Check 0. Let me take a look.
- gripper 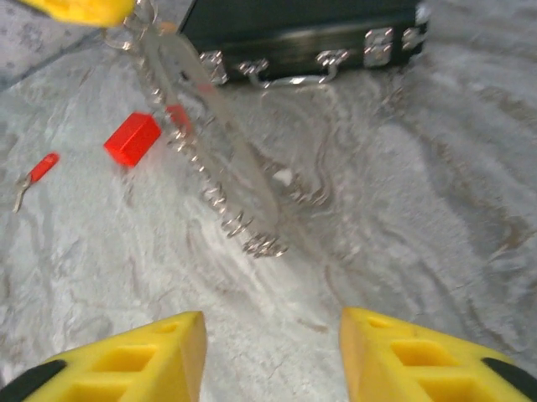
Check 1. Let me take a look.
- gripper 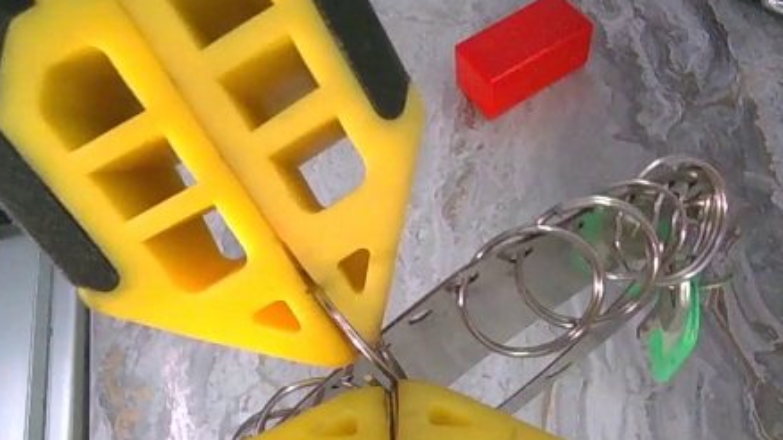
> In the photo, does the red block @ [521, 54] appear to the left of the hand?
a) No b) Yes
a
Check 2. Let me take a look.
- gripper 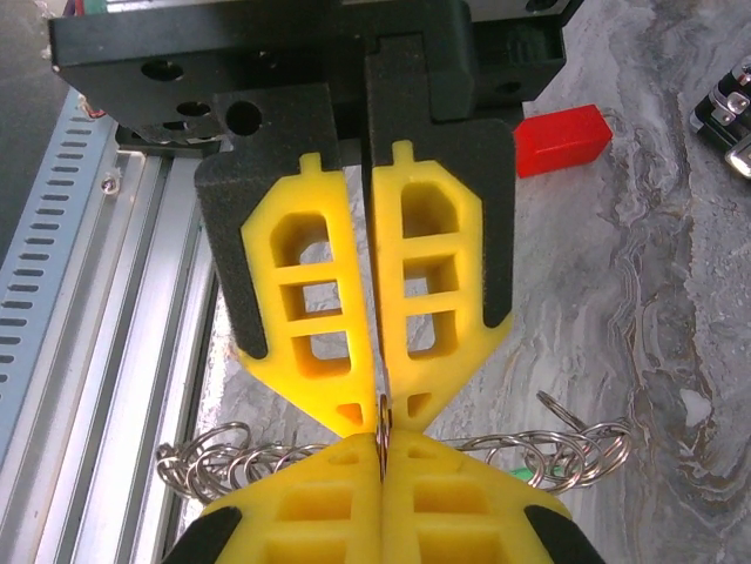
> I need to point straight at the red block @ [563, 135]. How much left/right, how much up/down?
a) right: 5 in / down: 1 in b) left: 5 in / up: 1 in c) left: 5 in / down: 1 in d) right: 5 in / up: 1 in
d
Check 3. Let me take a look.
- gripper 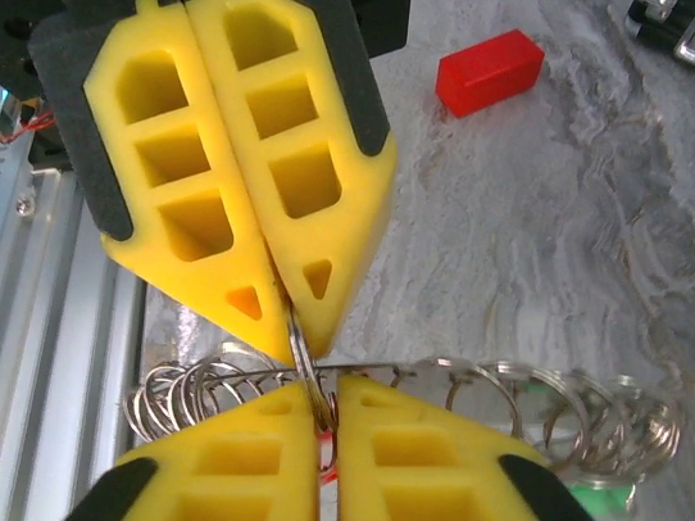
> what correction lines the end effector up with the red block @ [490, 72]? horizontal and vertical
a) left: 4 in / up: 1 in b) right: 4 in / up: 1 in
b
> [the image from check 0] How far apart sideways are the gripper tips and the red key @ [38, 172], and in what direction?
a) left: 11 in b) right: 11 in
a
